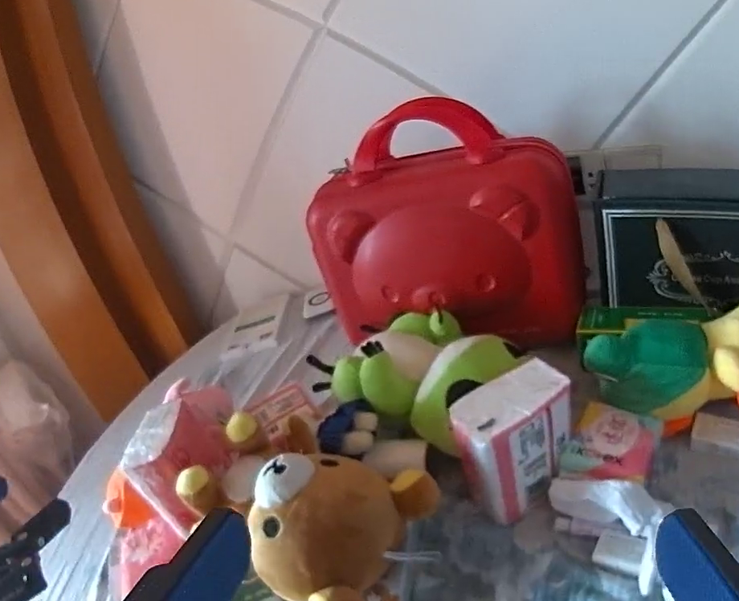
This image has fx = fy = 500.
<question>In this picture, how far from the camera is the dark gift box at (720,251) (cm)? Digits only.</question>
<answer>40</answer>
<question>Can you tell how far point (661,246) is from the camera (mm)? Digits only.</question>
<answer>424</answer>
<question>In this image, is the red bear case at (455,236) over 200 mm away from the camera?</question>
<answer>Yes</answer>
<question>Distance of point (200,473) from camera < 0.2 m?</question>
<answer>No</answer>
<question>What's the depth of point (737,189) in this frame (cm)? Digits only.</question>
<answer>39</answer>
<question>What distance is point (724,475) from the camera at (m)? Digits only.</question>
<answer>0.32</answer>
